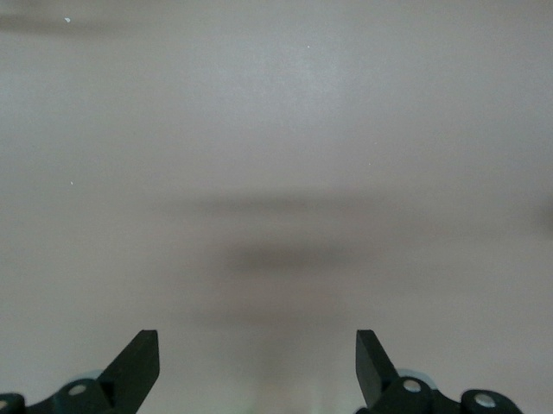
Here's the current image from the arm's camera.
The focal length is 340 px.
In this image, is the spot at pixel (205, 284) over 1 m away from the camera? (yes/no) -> no
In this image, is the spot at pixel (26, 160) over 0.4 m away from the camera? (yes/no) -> yes
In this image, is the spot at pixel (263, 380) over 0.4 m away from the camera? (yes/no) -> yes
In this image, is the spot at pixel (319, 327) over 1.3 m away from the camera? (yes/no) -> no
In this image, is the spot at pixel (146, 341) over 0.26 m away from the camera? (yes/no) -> no
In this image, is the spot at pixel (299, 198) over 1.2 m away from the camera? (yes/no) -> no
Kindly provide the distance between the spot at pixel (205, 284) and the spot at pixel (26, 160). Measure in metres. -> 0.357 m
